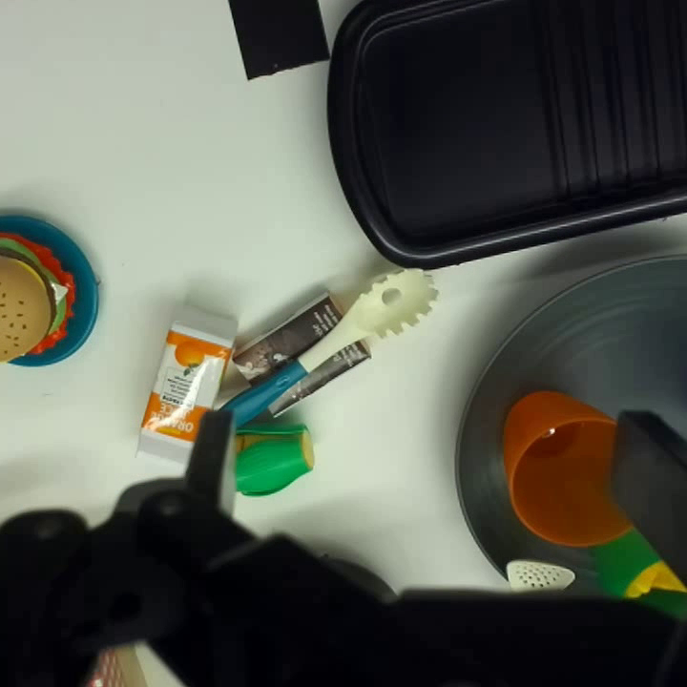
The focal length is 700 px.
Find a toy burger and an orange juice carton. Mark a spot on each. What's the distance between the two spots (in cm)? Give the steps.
Toy burger: at (12, 289), depth ≈ 39.0 cm
Orange juice carton: at (187, 378), depth ≈ 41.7 cm
Offset in the image plane ≈ 10.6 cm
Depth offset = 41.7 − 39.0 = 2.7 cm
Straight-line distance = √(offset in the image plane² + depth offset²) = √(10.6² + 2.7²) = 10.9 cm
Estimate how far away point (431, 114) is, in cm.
41.0
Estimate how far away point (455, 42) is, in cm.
39.7
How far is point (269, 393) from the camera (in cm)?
43.0
